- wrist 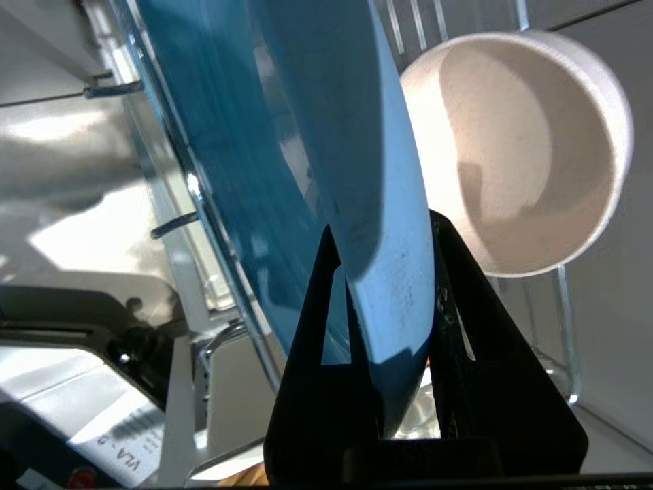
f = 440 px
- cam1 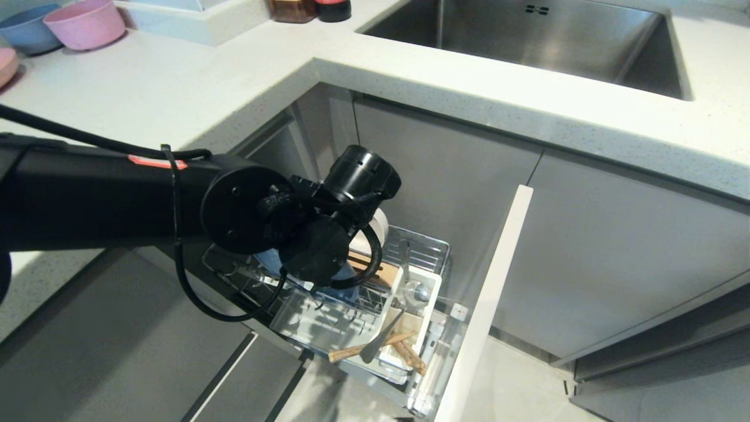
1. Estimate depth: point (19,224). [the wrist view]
about 697mm
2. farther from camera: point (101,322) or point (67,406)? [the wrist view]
point (101,322)
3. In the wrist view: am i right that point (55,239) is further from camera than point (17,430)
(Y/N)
Y
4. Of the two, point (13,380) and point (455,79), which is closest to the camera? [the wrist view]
point (455,79)
